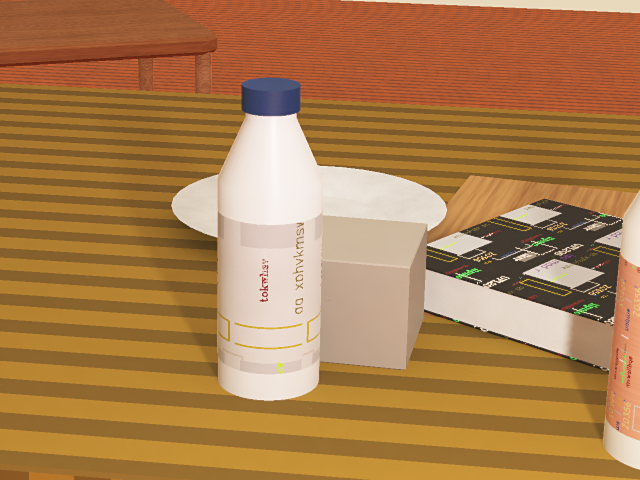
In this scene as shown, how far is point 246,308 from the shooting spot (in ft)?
2.528

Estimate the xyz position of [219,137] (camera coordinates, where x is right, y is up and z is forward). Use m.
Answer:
(-0.086, 0.088, 1.278)

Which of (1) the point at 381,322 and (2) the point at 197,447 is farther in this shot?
(1) the point at 381,322

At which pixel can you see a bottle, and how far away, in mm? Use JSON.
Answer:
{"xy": [269, 250], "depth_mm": 757}

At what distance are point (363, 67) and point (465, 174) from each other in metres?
3.204

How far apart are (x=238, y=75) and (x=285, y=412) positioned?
11.509ft

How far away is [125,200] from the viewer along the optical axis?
1.106m

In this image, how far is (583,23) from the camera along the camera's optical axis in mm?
5075

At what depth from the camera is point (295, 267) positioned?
76.5 centimetres

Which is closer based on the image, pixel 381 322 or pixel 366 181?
pixel 381 322

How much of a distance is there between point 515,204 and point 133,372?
39.7 centimetres

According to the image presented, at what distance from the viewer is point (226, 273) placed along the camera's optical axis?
0.773 m

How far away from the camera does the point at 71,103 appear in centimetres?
138.0

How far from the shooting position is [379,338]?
0.821 m

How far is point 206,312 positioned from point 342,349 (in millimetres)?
110

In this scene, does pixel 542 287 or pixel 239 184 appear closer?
pixel 239 184

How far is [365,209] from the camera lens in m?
1.078

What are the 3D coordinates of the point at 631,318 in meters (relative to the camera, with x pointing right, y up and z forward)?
(0.147, -0.037, 0.704)
